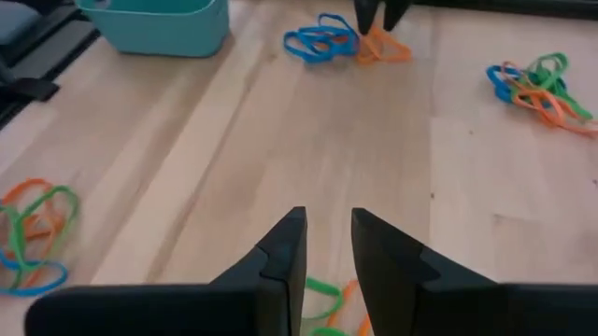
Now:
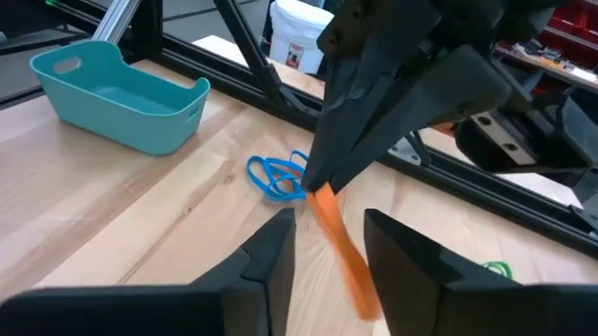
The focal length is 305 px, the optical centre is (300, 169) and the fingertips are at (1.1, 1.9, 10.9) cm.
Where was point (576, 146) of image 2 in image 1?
out of view
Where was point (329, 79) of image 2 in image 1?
out of view
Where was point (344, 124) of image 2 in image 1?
out of view
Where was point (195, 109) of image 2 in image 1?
[222, 2]
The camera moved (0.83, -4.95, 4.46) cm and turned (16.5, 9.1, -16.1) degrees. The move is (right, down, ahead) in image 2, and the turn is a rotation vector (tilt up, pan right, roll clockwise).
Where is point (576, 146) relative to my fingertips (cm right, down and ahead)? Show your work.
In image 1: out of view, so can't triangulate
Depth ≈ 12.4 cm
Right of the camera ≈ 11.4 cm
Down from the camera ≈ -1.0 cm
Offset = (right, down, depth) − fingertips = (11.4, -1.0, 12.4) − (1.1, 1.9, 10.9) = (10.3, -2.9, 1.5) cm
Is that point where the fingertips would close? no
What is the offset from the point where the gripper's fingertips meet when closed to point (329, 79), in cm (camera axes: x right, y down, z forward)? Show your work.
In image 1: out of view, so can't triangulate
Depth ≈ 14.1 cm
Right of the camera = (x − centre x) × depth ÷ focal length = (329 − 300) × 14.1 ÷ 305 = 1.3 cm
Down from the camera = (y − centre y) × depth ÷ focal length = (79 − 169) × 14.1 ÷ 305 = -4.2 cm
Offset = (right, down, depth) − fingertips = (1.3, -4.2, 14.1) − (1.1, 1.9, 10.9) = (0.2, -6.1, 3.2) cm
Is that point where the fingertips would close? no
